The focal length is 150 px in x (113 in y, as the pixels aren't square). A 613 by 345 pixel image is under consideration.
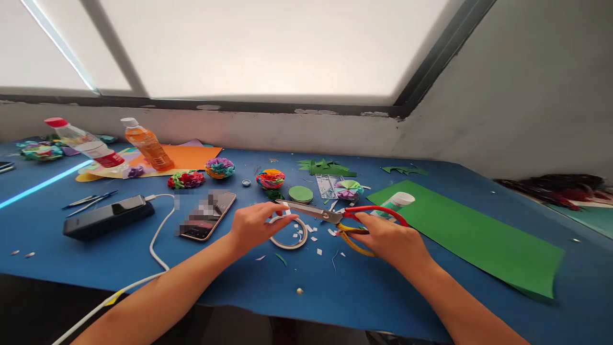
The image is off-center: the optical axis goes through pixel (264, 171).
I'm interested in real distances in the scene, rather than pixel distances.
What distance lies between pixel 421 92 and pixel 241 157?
65.0 centimetres

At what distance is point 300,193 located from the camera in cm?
41.0

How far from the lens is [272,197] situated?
389mm

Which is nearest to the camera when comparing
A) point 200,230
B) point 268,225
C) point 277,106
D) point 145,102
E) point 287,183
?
point 268,225

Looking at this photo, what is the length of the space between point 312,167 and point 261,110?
339mm

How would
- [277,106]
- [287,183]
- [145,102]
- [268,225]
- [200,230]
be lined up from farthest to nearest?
[145,102] → [277,106] → [287,183] → [200,230] → [268,225]

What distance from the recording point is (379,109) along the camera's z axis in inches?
20.62

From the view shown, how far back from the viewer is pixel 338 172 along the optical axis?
1.683 feet

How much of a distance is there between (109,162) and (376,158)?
3.206ft

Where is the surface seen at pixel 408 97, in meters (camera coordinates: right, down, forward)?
(0.465, -0.316, 0.490)

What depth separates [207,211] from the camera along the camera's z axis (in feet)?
1.19

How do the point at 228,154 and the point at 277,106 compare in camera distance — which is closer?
the point at 277,106

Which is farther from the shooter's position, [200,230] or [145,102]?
[145,102]

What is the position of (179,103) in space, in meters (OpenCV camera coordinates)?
(-0.337, -0.354, 0.600)

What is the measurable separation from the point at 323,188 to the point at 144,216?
1.576 feet

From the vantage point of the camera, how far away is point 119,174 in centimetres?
52.0

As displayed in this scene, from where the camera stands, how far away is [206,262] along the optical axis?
0.22m

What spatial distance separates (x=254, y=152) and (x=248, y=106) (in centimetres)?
23.3

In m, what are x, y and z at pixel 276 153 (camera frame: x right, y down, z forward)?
(0.052, -0.102, 0.657)

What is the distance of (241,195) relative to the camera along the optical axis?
43.5 cm

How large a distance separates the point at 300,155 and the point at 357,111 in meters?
0.28

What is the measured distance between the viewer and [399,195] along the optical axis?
0.987 ft
